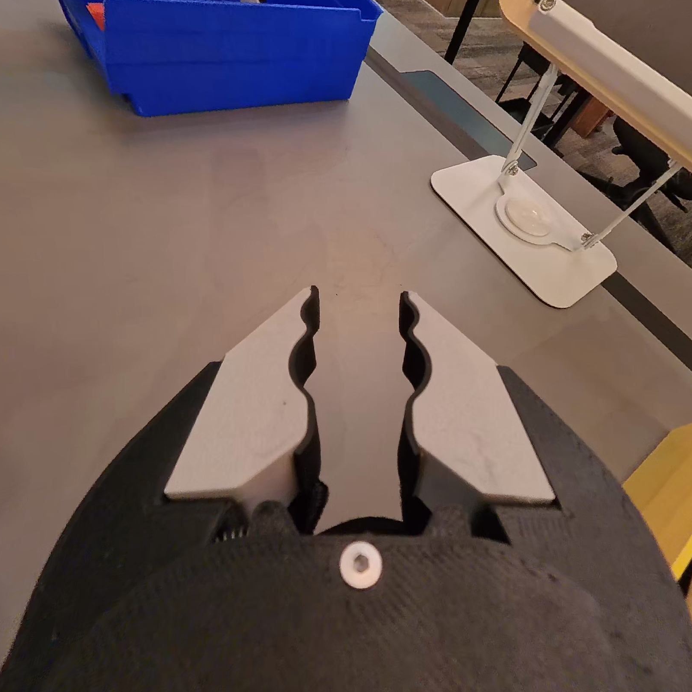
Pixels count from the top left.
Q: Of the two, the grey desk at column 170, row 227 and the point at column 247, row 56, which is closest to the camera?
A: Measured from the camera, the closer of the grey desk at column 170, row 227 and the point at column 247, row 56 is the grey desk at column 170, row 227.
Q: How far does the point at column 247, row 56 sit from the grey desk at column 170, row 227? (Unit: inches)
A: The distance separating the grey desk at column 170, row 227 and the point at column 247, row 56 is roughly 8.2 inches.
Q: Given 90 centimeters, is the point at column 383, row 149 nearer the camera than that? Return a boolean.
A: True
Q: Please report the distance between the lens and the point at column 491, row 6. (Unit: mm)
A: The estimated depth of the point at column 491, row 6 from the camera is 2777 millimeters.
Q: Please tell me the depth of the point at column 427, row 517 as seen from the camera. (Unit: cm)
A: The estimated depth of the point at column 427, row 517 from the camera is 23.7 centimeters.
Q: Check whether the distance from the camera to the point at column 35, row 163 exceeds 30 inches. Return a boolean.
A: False
